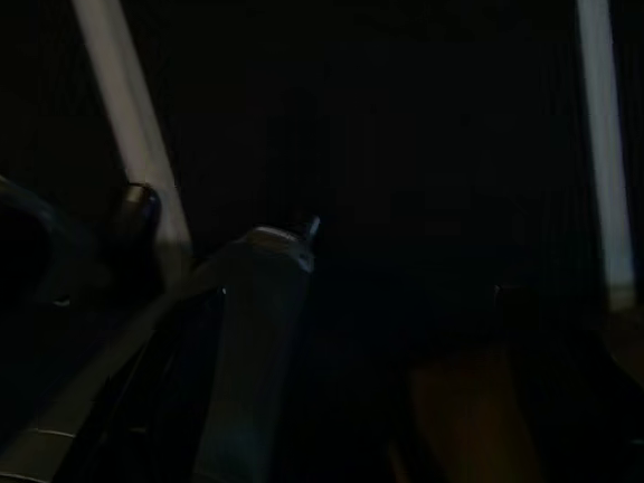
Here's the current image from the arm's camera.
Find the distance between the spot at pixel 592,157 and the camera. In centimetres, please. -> roughly 63.3 cm
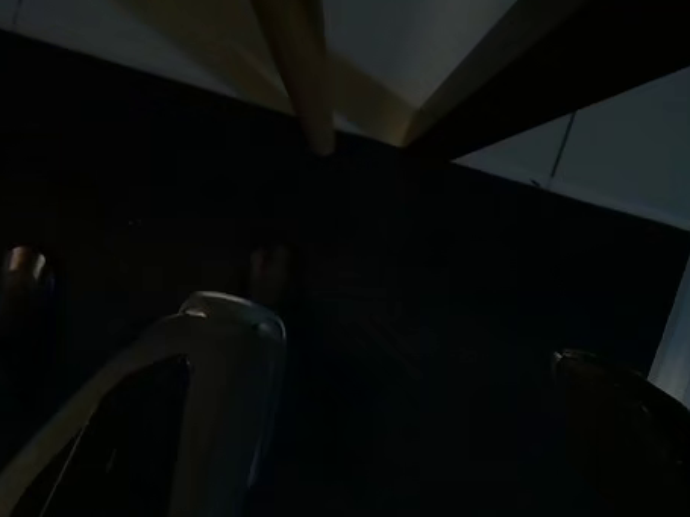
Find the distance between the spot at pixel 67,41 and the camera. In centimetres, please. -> roughly 59.1 cm
